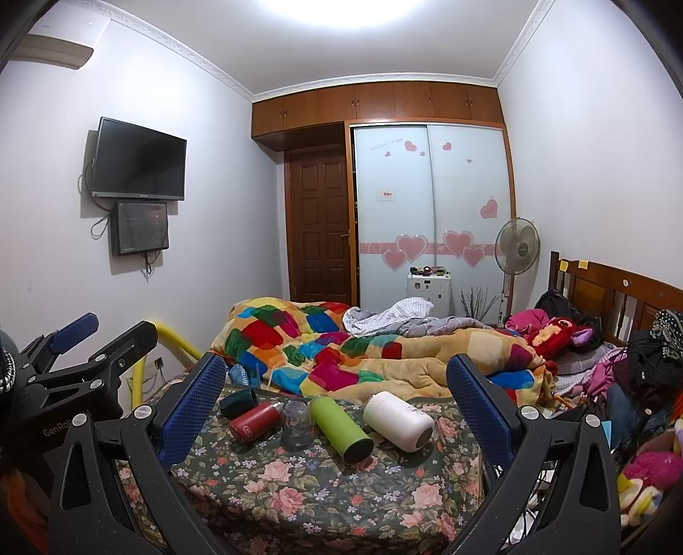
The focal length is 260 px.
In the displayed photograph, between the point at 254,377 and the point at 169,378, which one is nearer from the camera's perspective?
the point at 254,377

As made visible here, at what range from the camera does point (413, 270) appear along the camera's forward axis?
2139 millimetres

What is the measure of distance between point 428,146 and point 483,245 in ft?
3.391

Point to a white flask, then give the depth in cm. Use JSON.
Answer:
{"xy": [398, 421], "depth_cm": 43.0}

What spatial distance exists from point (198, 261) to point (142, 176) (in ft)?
2.658

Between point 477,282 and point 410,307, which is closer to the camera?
point 410,307

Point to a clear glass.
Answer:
[298,423]

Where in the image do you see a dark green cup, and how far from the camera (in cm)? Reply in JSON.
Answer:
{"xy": [239, 402], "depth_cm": 53.3}

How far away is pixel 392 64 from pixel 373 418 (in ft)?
8.615

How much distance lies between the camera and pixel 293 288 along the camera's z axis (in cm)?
333.7

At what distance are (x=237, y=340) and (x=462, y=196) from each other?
2.146 m

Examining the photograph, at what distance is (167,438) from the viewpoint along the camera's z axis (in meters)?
0.067

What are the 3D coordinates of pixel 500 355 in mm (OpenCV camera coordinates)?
(559, 245, 734)

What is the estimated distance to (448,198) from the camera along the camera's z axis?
2131 millimetres

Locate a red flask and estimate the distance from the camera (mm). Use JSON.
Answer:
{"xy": [252, 422], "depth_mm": 475}

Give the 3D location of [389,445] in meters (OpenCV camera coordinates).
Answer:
(0.114, 0.327, 0.449)

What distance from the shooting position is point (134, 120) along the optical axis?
3.327 feet

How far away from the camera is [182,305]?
5.367 ft

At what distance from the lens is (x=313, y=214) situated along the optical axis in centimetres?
308.9

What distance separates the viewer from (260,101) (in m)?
2.324

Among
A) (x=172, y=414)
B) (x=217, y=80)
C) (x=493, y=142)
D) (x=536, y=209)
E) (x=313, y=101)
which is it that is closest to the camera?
(x=172, y=414)

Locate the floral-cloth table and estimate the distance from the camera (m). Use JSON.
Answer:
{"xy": [325, 483], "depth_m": 0.369}

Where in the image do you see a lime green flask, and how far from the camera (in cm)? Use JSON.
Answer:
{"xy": [340, 423], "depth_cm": 45.9}
